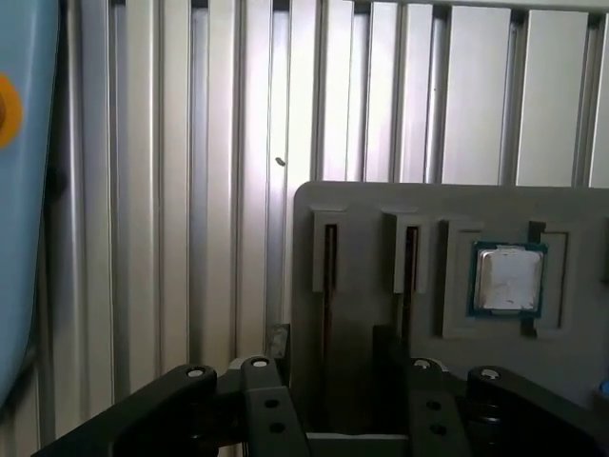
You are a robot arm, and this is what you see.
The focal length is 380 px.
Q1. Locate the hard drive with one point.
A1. I don't see the hard drive anywhere in the frame.

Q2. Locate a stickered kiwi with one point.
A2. There isn't a stickered kiwi in this view.

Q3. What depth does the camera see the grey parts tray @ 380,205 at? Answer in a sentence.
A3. The depth of the grey parts tray @ 380,205 is 0.183 m.

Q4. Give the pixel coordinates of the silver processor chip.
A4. 506,279

